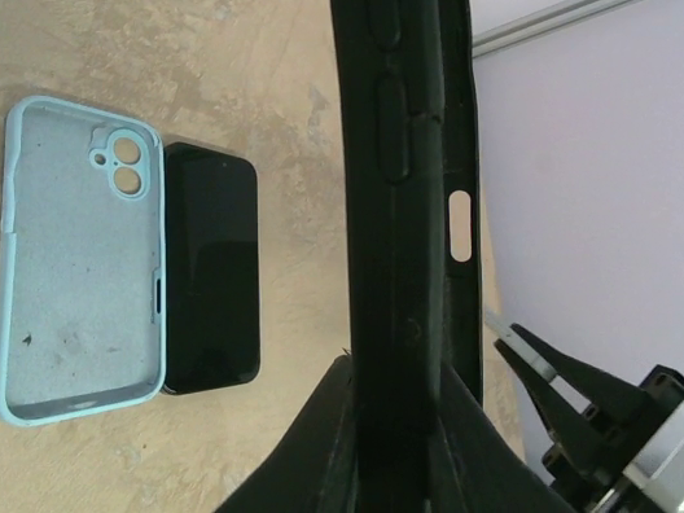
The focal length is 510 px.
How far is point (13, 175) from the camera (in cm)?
23.0
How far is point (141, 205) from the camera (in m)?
0.28
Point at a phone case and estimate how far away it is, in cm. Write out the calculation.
Position in the image: (80, 285)
Endpoints: (74, 415), (93, 109)
Size in pixels = sqrt((93 - 74)^2 + (415 - 109)^2) = 307 px
Physical size ≈ 15.2 cm
Depth = focal length * physical size / size in pixels = 510 * 15.2 / 307 = 25.3 cm
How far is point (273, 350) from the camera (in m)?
0.35
